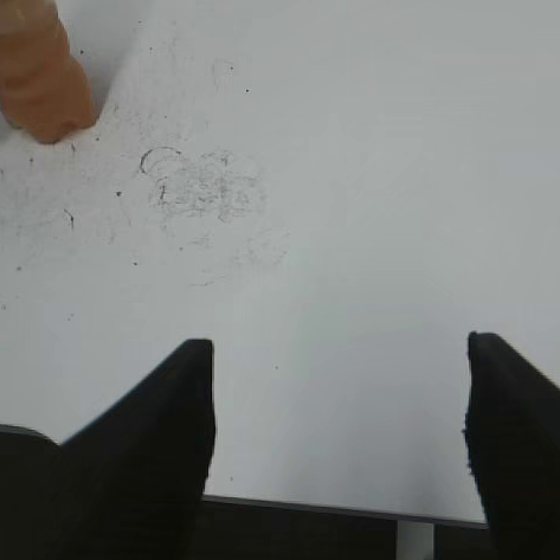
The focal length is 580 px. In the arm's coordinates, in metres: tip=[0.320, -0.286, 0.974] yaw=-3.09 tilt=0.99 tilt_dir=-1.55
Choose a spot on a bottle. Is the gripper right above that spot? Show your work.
Bottle: at (17, 36)
Spot straight below the gripper: (317, 530)
Gap right in the image ≈ -0.177 m
Gap up in the image ≈ 0.245 m
Image right, in the arm's axes = (cos(yaw), sin(yaw)) = (cos(-3.09), sin(-3.09)) = (-0.999, -0.052)
Image up, in the arm's axes = (-sin(yaw), cos(yaw)) = (0.052, -0.999)
Move = gap right × image right + gap up × image up = -0.177 × (-0.999, -0.052) + 0.245 × (0.052, -0.999) = (0.190, -0.236) m
New position = tip + move = (0.320, -0.286) + (0.190, -0.236) = (0.510, -0.522) m
Distance to move = √(0.190² + (-0.236)²) = 0.303 m
Lined up (within 0.02 m)? 0.303 ≥ 0.02, so no
